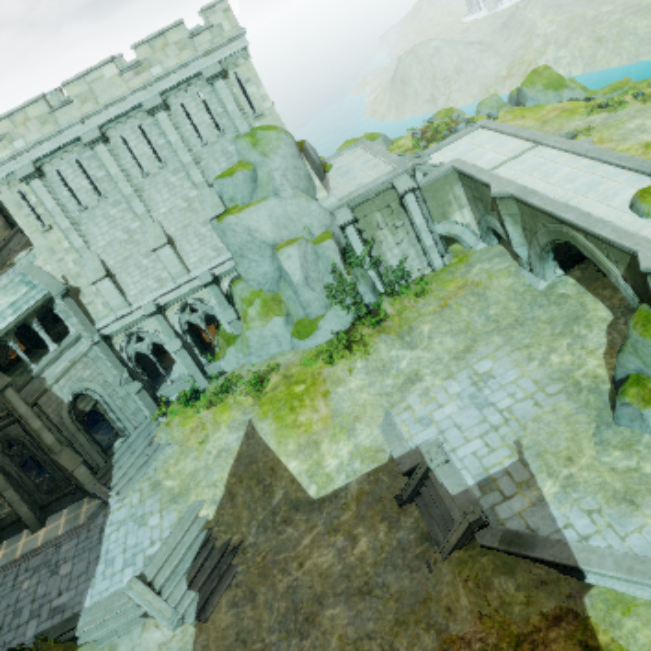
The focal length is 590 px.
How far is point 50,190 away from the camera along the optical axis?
26583 mm

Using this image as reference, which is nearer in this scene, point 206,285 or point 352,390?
point 352,390

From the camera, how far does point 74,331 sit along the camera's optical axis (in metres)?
29.4

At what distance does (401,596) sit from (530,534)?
4569 millimetres

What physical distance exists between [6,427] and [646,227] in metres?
27.5

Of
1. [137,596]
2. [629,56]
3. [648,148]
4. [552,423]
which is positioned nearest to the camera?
[552,423]

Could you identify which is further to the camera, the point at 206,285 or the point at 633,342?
the point at 206,285

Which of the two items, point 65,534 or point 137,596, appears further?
point 65,534

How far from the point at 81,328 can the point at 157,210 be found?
6.97 m

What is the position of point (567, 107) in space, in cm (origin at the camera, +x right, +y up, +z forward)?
(1772, 1617, 4231)

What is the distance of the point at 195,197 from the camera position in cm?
2823

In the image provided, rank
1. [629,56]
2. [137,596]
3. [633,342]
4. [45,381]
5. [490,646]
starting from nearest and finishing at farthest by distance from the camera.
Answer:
[490,646], [633,342], [137,596], [45,381], [629,56]

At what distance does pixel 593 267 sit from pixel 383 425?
39.0ft

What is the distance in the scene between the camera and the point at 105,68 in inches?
973

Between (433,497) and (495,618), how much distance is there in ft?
13.9

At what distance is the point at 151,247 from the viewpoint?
28139 mm

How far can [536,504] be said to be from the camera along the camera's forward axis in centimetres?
1926

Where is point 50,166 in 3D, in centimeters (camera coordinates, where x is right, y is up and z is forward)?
(-1283, 747, 2622)

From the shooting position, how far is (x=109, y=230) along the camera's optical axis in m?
28.1

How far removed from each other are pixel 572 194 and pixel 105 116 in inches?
804

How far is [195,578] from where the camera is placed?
23769 mm

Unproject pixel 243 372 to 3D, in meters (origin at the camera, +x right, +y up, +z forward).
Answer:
(-4.36, -2.29, 31.33)

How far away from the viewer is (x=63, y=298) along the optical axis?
28.2m
